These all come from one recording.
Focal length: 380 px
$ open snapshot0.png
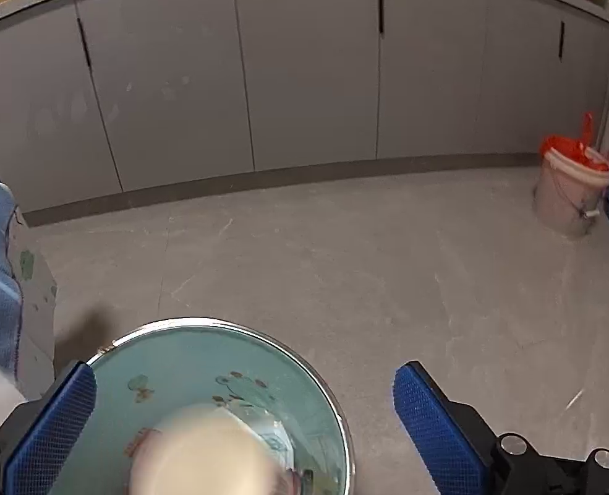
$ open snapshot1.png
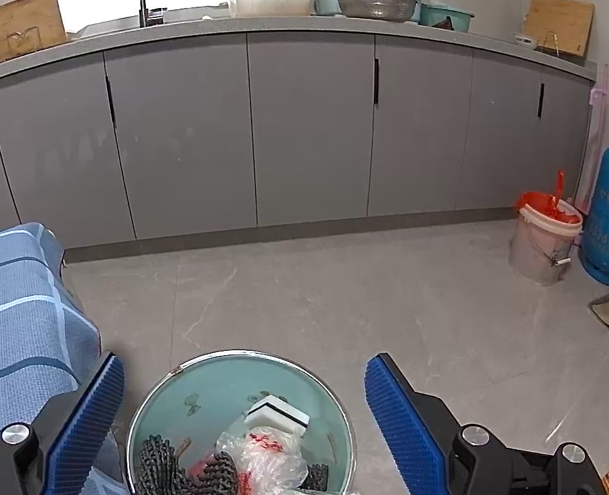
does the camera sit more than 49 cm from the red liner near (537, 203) yes
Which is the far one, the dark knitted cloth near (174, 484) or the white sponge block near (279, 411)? white sponge block
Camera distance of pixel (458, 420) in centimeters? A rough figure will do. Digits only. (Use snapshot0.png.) 8
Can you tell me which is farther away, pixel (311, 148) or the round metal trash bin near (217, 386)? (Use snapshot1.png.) pixel (311, 148)
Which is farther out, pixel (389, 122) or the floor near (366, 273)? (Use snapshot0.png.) pixel (389, 122)
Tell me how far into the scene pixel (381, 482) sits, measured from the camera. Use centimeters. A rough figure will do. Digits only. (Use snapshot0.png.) 54
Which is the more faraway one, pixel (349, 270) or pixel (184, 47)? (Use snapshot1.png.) pixel (349, 270)
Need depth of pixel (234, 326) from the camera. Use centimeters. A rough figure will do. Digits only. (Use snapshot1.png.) 101
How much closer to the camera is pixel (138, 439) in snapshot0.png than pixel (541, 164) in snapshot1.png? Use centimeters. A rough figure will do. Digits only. 116
